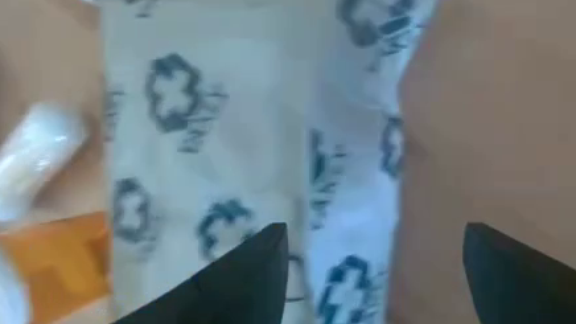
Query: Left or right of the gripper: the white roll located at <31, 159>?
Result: left
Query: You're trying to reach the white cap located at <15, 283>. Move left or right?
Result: The answer is left.
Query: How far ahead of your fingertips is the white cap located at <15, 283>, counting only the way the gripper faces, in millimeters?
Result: 34 mm from the fingertips.
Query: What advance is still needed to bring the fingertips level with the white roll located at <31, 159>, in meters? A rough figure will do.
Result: 0.10 m from the fingertips.
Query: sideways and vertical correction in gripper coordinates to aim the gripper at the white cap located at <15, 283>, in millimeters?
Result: You'd move 130 mm left and 37 mm down.
